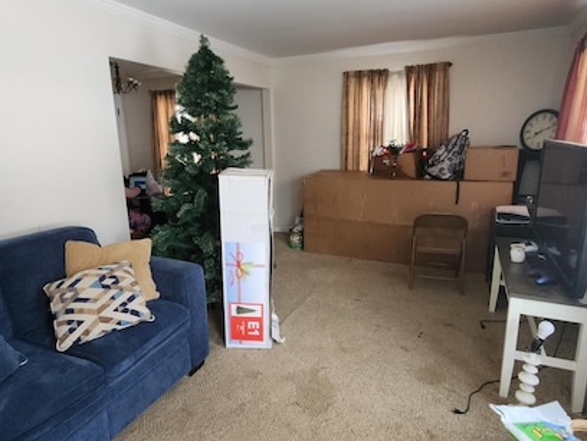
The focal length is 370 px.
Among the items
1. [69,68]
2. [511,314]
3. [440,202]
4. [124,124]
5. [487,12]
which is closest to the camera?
[511,314]

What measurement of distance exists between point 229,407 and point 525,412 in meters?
1.37

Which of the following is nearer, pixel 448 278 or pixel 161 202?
pixel 161 202

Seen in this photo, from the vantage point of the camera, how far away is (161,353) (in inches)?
74.4

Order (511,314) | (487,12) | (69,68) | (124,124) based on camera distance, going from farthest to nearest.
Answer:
(124,124), (487,12), (69,68), (511,314)

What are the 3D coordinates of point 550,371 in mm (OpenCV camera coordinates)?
(1522, 893, 2222)

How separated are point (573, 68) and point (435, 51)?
4.37 ft

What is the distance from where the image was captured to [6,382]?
56.4 inches

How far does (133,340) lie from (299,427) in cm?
91

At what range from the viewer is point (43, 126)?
216cm

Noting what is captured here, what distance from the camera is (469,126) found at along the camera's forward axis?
4.04 meters

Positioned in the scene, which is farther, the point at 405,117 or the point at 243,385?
the point at 405,117

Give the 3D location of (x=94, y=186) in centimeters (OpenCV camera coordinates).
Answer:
(-135, -23, 249)

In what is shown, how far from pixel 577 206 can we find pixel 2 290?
2813mm

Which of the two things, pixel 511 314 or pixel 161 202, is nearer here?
pixel 511 314

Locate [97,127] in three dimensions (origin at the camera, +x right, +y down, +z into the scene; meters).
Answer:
(-1.31, -0.62, 2.46)

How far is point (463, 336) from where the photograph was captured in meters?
2.58

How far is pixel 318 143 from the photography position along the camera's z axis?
4.70 meters

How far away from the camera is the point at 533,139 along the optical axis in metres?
3.79

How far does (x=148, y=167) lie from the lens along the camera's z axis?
5.60m

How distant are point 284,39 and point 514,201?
273 centimetres

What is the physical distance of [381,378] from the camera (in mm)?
2167

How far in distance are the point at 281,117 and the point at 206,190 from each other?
2513mm
